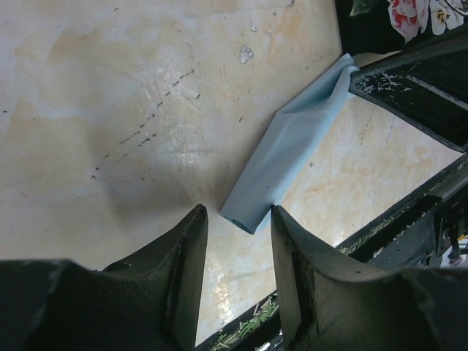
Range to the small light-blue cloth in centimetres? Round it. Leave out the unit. 17
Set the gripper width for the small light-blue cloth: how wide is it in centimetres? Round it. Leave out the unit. 3
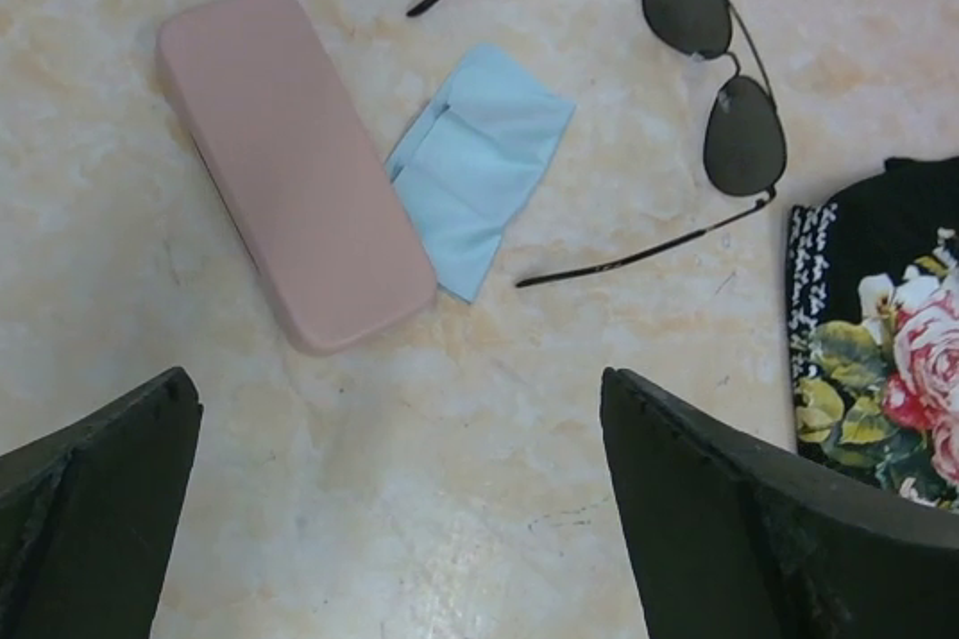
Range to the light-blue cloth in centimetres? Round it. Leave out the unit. 35
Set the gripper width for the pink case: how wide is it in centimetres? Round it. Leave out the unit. 7
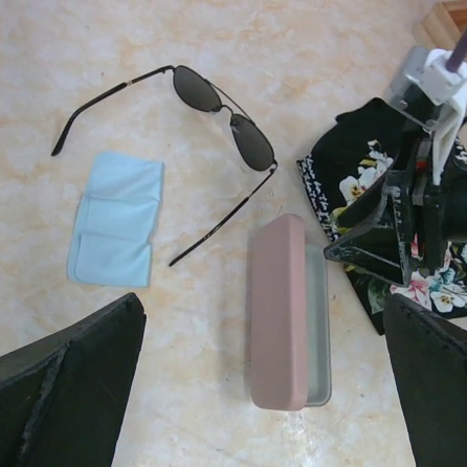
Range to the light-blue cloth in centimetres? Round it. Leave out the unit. 38
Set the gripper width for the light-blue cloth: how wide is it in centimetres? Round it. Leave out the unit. 7
